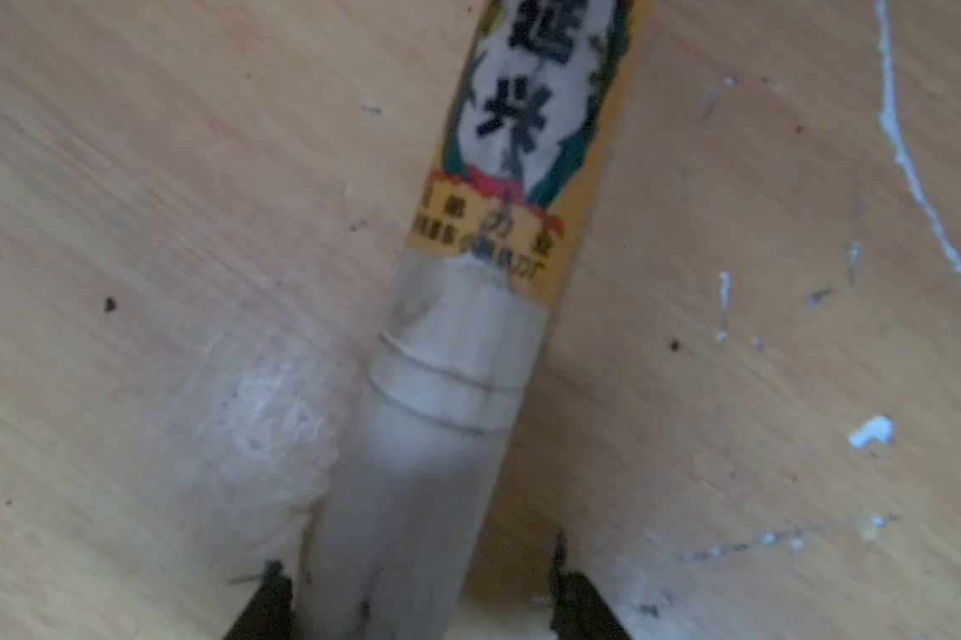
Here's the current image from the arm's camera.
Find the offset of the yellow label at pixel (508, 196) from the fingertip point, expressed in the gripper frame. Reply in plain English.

1.3 cm to the right, 6.2 cm up and 1.3 cm forward in the hand's frame.

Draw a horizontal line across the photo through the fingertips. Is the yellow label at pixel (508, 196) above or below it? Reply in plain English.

The yellow label at pixel (508, 196) appears above the fingertips in the photo.

